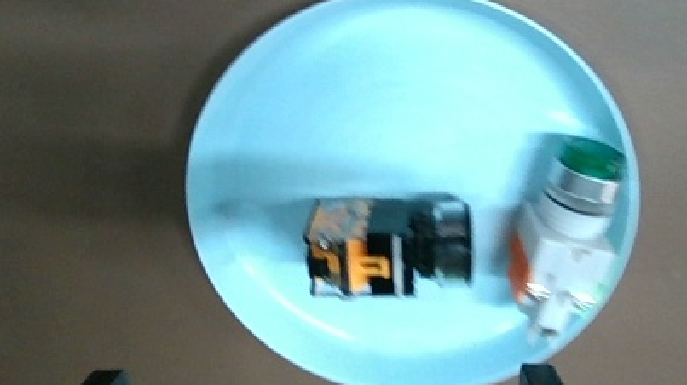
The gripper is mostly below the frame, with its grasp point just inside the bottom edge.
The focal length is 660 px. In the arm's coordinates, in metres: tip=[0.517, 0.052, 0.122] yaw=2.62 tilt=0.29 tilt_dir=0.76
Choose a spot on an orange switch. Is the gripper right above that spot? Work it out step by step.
Orange switch: at (374, 246)
Spot straight below the gripper: (370, 172)
Error right in the image ≈ 0.004 m
Error up in the image ≈ -0.016 m
Image right, in the arm's axes = (cos(yaw), sin(yaw)) = (cos(2.62), sin(2.62)) = (-0.867, 0.498)
Image up, in the arm's axes = (-sin(yaw), cos(yaw)) = (-0.498, -0.867)
Move = error right * image right + error up * image up = 0.004 * (-0.867, 0.498) + (-0.016) * (-0.498, -0.867) = (0.004, 0.016) m
Goal = tip + move = (0.517, 0.052) + (0.004, 0.016) = (0.521, 0.068) m
Length of the move = sqrt(0.004^2 + 0.016^2) = 0.016 m
Lined up (within 0.02 m)? 0.016 < 0.02, so yes
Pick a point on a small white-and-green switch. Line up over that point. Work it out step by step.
Small white-and-green switch: at (570, 229)
Spot straight below the gripper: (370, 172)
Error right in the image ≈ 0.079 m
Error up in the image ≈ -0.009 m
Image right, in the arm's axes = (cos(yaw), sin(yaw)) = (cos(2.62), sin(2.62)) = (-0.867, 0.498)
Image up, in the arm's axes = (-sin(yaw), cos(yaw)) = (-0.498, -0.867)
Move = error right * image right + error up * image up = 0.079 * (-0.867, 0.498) + (-0.009) * (-0.498, -0.867) = (-0.064, 0.047) m
Goal = tip + move = (0.517, 0.052) + (-0.064, 0.047) = (0.453, 0.099) m
Length of the move = sqrt((-0.064)^2 + 0.047^2) = 0.079 m
Lined up to begin with (within 0.02 m)? 0.079 >= 0.02, so no
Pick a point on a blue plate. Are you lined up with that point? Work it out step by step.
Blue plate: at (382, 92)
Spot straight below the gripper: (370, 172)
Error right in the image ≈ 0.006 m
Error up in the image ≈ 0.036 m
Image right, in the arm's axes = (cos(yaw), sin(yaw)) = (cos(2.62), sin(2.62)) = (-0.867, 0.498)
Image up, in the arm's axes = (-sin(yaw), cos(yaw)) = (-0.498, -0.867)
Move = error right * image right + error up * image up = 0.006 * (-0.867, 0.498) + 0.036 * (-0.498, -0.867) = (-0.023, -0.028) m
Goal = tip + move = (0.517, 0.052) + (-0.023, -0.028) = (0.494, 0.024) m
Length of the move = sqrt((-0.023)^2 + (-0.028)^2) = 0.036 m
Lined up (within 0.02 m)? 0.036 >= 0.02, so no
